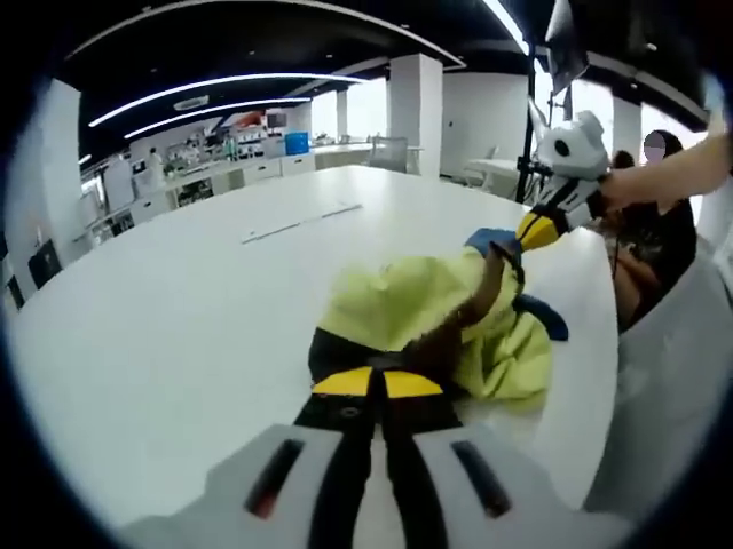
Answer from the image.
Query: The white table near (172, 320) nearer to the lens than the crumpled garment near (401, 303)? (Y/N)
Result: N
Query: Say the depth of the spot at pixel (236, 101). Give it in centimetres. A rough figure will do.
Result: 433 cm
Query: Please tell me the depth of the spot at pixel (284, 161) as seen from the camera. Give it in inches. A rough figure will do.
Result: 84 in
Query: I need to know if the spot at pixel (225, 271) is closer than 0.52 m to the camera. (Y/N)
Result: Y
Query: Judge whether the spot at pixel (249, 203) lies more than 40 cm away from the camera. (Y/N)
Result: Y
